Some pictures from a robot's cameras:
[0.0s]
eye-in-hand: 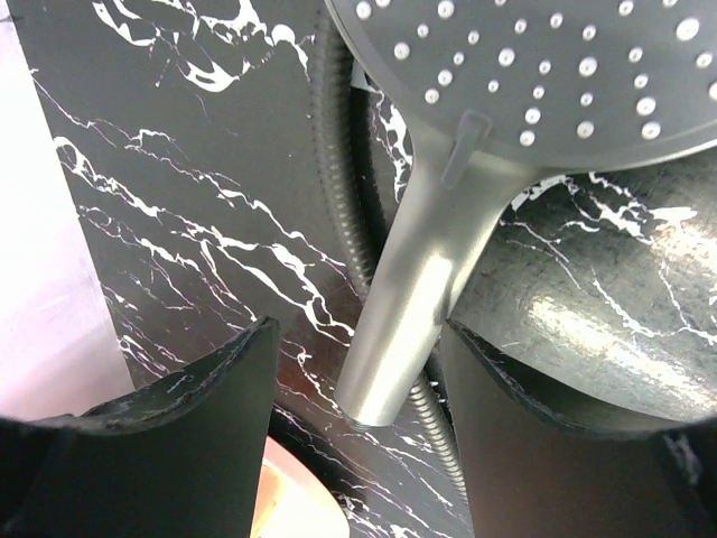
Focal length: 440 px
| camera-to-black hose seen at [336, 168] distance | 16.1 centimeters |
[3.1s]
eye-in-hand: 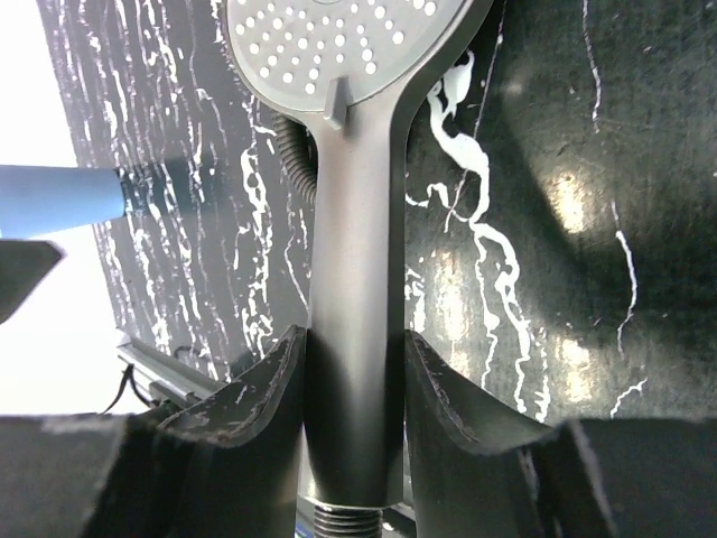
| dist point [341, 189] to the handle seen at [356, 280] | 3.0 centimeters |
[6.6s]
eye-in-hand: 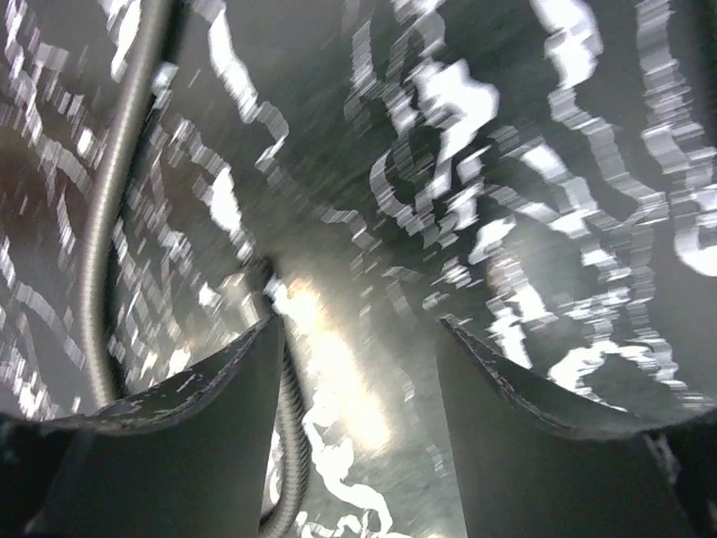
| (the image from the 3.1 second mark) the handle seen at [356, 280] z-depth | 13.2 centimeters |
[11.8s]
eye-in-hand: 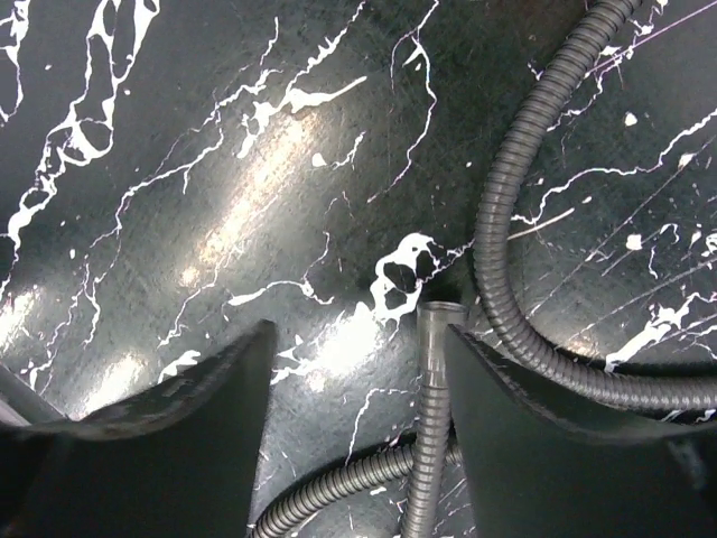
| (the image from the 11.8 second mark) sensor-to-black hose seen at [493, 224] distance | 17.2 centimeters |
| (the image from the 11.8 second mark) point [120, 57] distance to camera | 19.2 centimeters |
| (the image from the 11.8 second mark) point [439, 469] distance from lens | 20.8 centimeters |
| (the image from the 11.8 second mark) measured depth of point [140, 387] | 22.6 centimeters |
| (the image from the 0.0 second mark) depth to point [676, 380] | 15.0 centimeters |
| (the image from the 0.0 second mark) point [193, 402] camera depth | 8.1 centimeters |
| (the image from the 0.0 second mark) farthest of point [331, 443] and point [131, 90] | Point [331, 443] |
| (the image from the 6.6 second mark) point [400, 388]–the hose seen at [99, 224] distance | 18.8 centimeters |
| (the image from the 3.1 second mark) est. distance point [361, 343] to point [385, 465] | 3.3 centimeters |
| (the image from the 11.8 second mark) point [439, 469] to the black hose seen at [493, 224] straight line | 11.9 centimeters |
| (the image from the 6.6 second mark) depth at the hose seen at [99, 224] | 24.1 centimeters |
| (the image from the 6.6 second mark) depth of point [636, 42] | 18.2 centimeters |
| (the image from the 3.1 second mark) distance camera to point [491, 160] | 16.9 centimeters |
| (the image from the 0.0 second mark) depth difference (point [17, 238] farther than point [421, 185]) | 16.6 centimeters |
